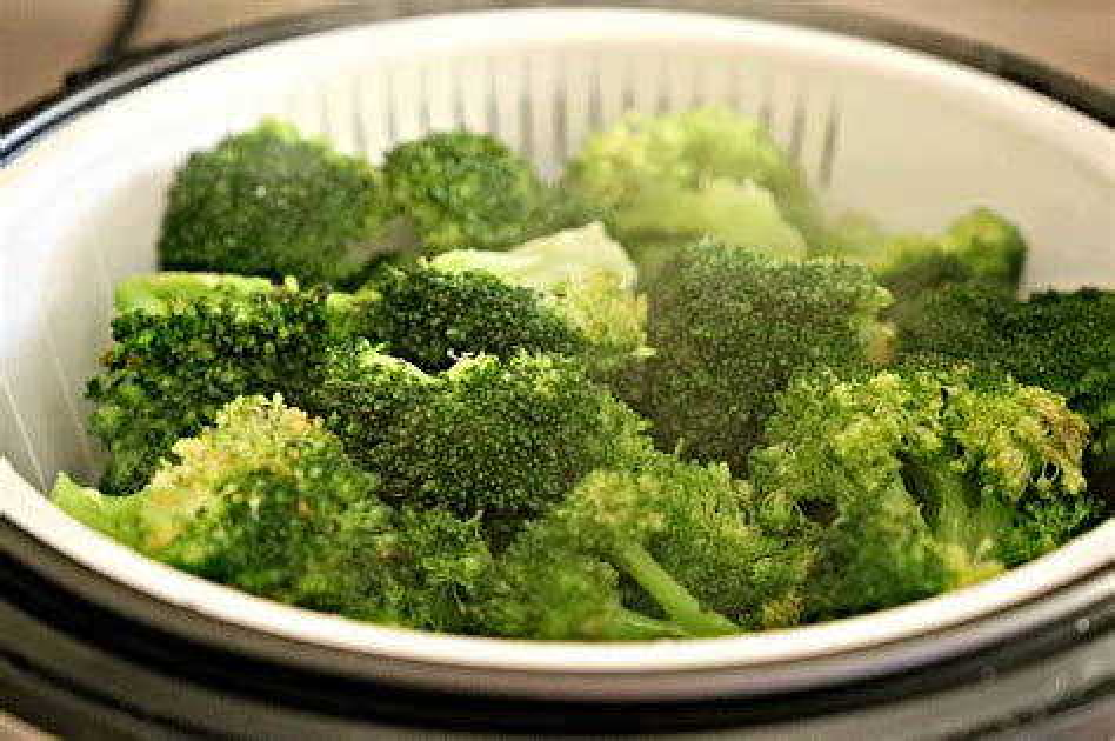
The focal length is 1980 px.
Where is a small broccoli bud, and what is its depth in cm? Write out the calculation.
Location: (930, 450)
Edge pixels: (768, 431), (1080, 471)
Size in the image = sqrt((1080 - 768)^2 + (471 - 431)^2) = 315 px
Physical size: about 5.4 cm
Depth = focal length * physical size / size in the image = 1980 * 5.4 / 315 = 33.9 cm
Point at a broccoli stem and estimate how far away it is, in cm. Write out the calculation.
Location: (179, 288)
Edge pixels: (114, 295), (269, 281)
Size in the image = sqrt((269 - 114)^2 + (295 - 281)^2) = 156 px
Physical size: about 3.1 cm
Depth = focal length * physical size / size in the image = 1980 * 3.1 / 156 = 39.3 cm
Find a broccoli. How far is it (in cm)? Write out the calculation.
Location: (290, 523)
Edge pixels: (59, 481), (478, 575)
Size in the image = sqrt((478 - 59)^2 + (575 - 481)^2) = 429 px
Physical size: about 6.8 cm
Depth = focal length * physical size / size in the image = 1980 * 6.8 / 429 = 31.4 cm
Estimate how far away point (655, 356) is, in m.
0.375
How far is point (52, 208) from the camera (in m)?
0.396
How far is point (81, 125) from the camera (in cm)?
41.0
